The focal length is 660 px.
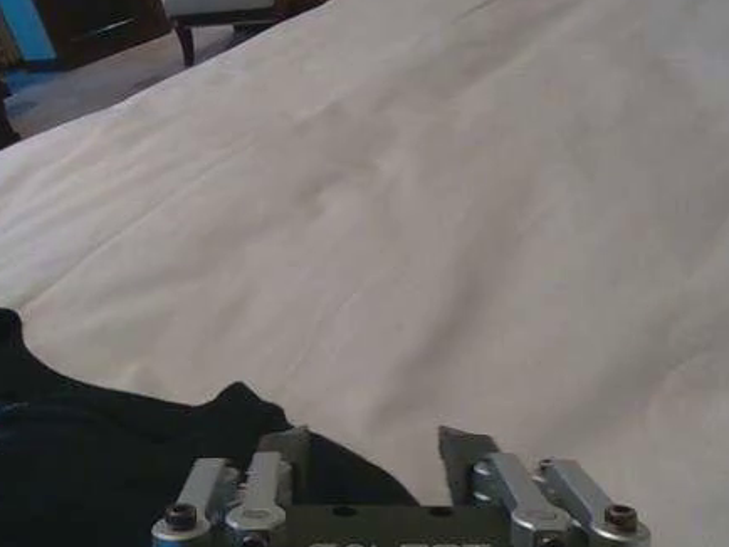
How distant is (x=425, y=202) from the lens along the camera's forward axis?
14.87 inches

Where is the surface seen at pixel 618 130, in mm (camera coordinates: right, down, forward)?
(154, -87, 405)

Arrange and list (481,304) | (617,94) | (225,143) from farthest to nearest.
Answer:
(225,143) > (617,94) > (481,304)

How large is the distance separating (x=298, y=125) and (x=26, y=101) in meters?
3.885

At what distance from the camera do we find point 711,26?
0.526 m

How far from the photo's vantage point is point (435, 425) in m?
0.251

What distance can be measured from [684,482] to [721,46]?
39.4 centimetres

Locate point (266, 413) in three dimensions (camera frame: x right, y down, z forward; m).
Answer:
(-0.040, 0.057, 0.265)

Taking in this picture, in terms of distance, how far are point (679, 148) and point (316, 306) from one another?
221 millimetres

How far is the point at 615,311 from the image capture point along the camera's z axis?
277 mm

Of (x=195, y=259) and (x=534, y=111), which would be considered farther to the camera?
(x=534, y=111)

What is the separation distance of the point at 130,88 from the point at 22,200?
3327mm

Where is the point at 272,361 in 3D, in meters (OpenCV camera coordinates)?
(-0.042, 0.041, 0.300)

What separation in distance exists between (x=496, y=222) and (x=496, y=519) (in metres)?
0.227

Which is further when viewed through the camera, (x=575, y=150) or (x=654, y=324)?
(x=575, y=150)

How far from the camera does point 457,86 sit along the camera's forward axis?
1.742ft

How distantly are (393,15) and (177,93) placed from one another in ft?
0.897

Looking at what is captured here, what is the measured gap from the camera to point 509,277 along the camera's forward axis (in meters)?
0.308

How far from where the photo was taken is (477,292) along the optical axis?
0.997 ft

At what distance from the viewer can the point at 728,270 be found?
0.280 metres

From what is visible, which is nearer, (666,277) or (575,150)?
(666,277)

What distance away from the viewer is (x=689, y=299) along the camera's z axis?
272 mm

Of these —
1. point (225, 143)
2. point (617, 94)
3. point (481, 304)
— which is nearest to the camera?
point (481, 304)
